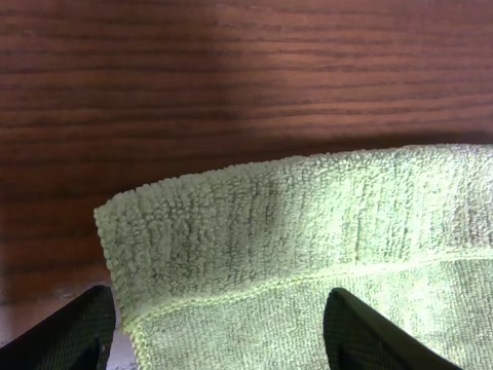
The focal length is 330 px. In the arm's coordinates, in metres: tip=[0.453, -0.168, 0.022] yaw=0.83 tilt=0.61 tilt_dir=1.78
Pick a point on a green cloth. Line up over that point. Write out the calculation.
Green cloth: pixel (406, 224)
Where the gripper would land: (194, 288)
Error right in the image ~ 0.093 m
Error up in the image ~ 0.020 m
Image right, in the arm's axes = (cos(yaw), sin(yaw)) = (cos(0.83), sin(0.83)) = (0.675, 0.738)
Image up, in the arm's axes = (-sin(yaw), cos(yaw)) = (-0.738, 0.675)
Move = error right * image right + error up * image up = 0.093 * (0.675, 0.738) + 0.020 * (-0.738, 0.675) = (0.048, 0.082) m
New position = tip + move = (0.453, -0.168) + (0.048, 0.082) = (0.501, -0.086) m
Distance to move = sqrt(0.048**2 + 0.082**2) = 0.095 m
Lined up to begin with (within 0.02 m)? 0.095 >= 0.02, so no
